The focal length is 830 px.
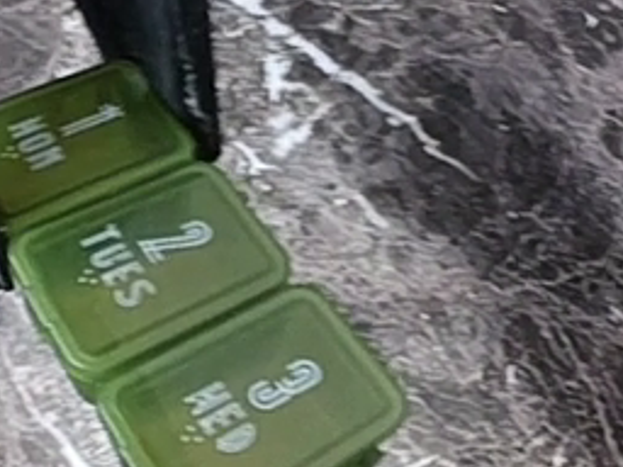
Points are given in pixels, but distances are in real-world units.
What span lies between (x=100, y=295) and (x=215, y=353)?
2.0 centimetres

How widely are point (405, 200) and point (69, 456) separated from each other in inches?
5.92

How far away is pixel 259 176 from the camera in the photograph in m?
0.303

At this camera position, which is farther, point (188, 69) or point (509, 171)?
point (509, 171)

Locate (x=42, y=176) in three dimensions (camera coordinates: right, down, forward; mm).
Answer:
(-45, -9, 135)

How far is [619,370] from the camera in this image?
25.7cm

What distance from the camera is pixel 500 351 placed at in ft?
0.876

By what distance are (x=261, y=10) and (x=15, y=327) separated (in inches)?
6.19

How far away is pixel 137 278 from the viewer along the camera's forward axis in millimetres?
127

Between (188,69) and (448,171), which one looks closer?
(188,69)

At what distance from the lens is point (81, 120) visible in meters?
0.143

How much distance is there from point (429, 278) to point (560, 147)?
6.6cm

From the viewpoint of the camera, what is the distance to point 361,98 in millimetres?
305

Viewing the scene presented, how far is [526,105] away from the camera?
0.955ft

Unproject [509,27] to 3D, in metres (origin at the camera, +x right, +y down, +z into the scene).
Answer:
(0.075, -0.077, 0.302)

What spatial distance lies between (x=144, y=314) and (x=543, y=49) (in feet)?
0.725

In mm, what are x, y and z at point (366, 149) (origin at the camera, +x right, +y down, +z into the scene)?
(20, -30, 299)

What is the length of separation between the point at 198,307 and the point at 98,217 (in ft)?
0.075

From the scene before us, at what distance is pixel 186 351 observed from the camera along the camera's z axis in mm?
121

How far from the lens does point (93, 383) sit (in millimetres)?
117
